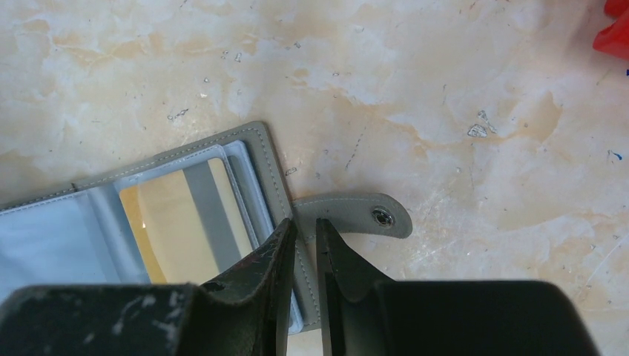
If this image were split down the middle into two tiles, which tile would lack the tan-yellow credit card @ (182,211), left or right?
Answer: Right.
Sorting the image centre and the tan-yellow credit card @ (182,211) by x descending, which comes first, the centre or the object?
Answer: The centre.
